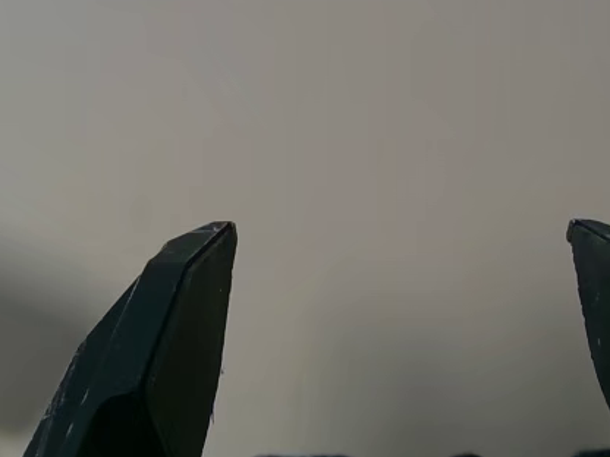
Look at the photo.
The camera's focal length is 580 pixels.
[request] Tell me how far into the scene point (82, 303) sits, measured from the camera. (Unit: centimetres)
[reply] 22.5 cm
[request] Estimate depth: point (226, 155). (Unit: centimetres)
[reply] 24.4 cm
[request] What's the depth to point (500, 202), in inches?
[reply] 8.8 in
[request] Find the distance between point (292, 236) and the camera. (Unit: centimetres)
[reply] 22.6 cm
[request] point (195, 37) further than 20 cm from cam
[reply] yes
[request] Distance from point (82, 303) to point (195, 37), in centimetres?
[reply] 13.1 cm
